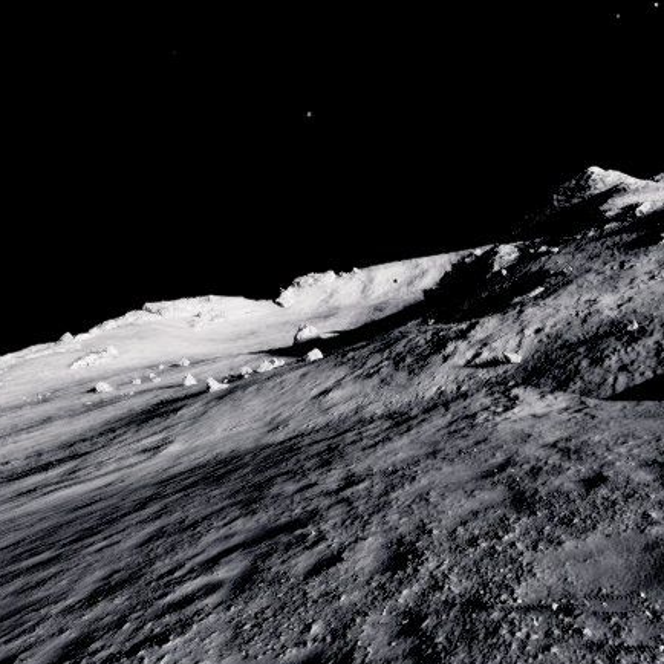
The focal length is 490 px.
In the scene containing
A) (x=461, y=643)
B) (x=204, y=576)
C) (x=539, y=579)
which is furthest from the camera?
(x=204, y=576)

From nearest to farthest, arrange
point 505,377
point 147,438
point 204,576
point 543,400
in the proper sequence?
1. point 204,576
2. point 543,400
3. point 505,377
4. point 147,438

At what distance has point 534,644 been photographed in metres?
4.05

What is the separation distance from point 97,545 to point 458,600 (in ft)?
27.6

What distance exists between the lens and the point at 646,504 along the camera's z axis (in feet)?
19.7

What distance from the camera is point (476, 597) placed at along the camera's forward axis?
4982 mm

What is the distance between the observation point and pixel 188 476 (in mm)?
15911

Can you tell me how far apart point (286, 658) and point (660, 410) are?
9.65 m

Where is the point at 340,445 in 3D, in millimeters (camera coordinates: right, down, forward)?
(280, 3351, 14455)

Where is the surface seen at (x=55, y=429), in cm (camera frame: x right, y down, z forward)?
(-2254, 797, 4137)

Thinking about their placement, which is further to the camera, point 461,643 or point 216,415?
point 216,415

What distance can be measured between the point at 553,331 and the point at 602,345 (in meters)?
4.17

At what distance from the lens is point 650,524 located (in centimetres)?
549

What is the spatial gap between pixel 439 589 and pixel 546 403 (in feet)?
35.1

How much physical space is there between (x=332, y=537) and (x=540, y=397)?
10.5m

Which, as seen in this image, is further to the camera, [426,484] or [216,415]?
[216,415]

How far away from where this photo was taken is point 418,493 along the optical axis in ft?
28.1

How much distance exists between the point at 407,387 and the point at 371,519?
14198 mm

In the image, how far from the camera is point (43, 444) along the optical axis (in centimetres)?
3525

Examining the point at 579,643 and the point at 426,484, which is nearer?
the point at 579,643

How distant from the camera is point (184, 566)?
309 inches

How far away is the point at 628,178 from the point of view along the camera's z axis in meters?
63.5

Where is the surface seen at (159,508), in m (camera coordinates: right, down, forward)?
(-4.19, 4.33, 12.30)
